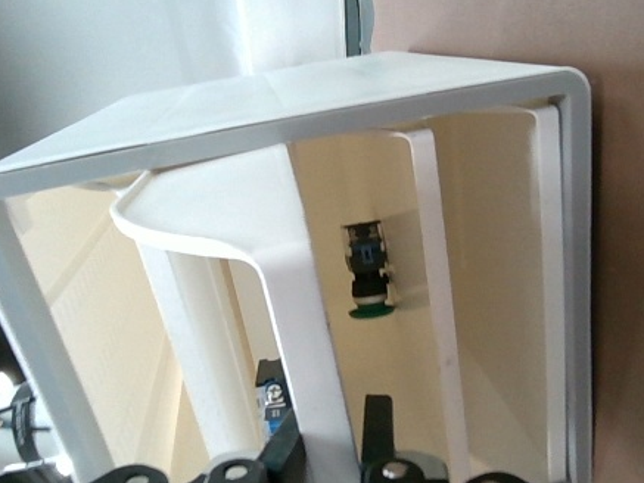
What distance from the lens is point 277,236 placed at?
0.14 meters

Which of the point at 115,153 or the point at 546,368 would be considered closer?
the point at 115,153

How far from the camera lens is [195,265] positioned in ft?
0.95

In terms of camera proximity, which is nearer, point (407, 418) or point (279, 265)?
point (279, 265)

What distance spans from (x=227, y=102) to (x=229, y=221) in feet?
0.64

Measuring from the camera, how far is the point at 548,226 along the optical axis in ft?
0.98

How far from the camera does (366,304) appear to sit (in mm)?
475

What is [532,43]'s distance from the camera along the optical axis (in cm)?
32.5

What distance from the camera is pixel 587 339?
1.049 ft

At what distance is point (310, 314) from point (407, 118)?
0.15 meters

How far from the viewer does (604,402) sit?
1.050ft

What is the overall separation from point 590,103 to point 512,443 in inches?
9.75

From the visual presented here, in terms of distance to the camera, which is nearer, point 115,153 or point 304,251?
point 304,251

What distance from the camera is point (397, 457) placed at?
125 millimetres

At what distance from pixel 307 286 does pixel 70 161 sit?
0.17 m

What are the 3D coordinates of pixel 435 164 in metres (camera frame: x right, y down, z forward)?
(0.055, -0.037, 0.272)

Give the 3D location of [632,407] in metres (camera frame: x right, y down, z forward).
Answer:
(0.167, 0.089, 0.292)

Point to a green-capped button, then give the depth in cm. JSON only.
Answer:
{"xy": [367, 279], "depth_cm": 47.0}
